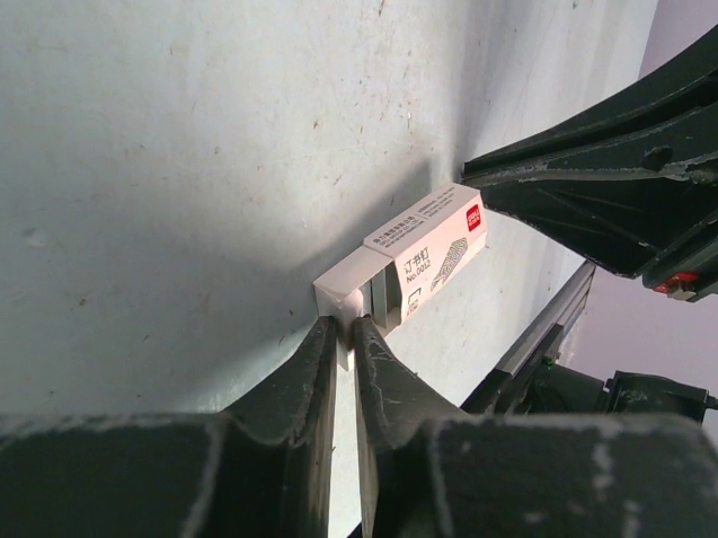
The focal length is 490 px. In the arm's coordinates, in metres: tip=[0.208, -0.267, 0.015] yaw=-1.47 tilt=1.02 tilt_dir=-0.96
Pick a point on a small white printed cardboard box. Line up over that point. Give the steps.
Small white printed cardboard box: pixel (424, 245)
Where the gripper would land: (317, 317)
Offset right in the picture ≈ 0.034 m
Offset up in the picture ≈ 0.018 m
Picture right, in the arm's axes = (cos(yaw), sin(yaw)) = (cos(-1.47), sin(-1.47)) = (0.101, -0.995)
Picture up, in the arm's axes = (-sin(yaw), cos(yaw)) = (0.995, 0.101)
Move = offset right · picture right + offset up · picture up = 0.034 · (0.101, -0.995) + 0.018 · (0.995, 0.101) = (0.021, -0.032) m
Goal = tip + move = (0.208, -0.267) + (0.021, -0.032) = (0.229, -0.299) m
Length of the move = √(0.021² + (-0.032)²) = 0.038 m
Lined up to begin with (within 0.02 m)? 0.038 ≥ 0.02, so no
